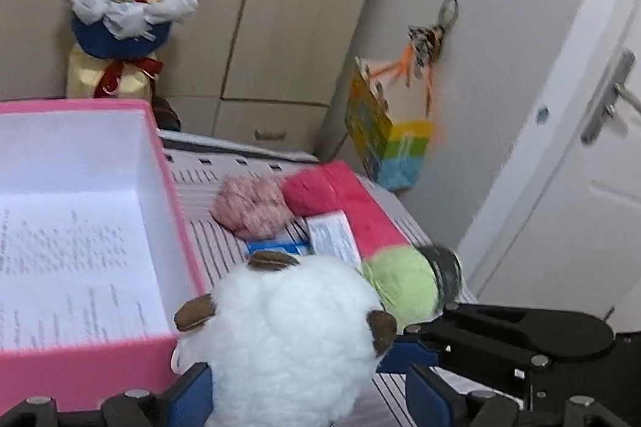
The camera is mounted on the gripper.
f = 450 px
**Question:** Turn the image upside down: which of the pink knit near (250, 205) or the round white plush owl near (287, 353) would now appear lower?
**Answer:** The pink knit.

**Question:** If a banner gradually covered the image from the top down, which of the round white plush owl near (287, 353) or the pink knit near (250, 205) would be hidden first?
**Answer:** The pink knit.

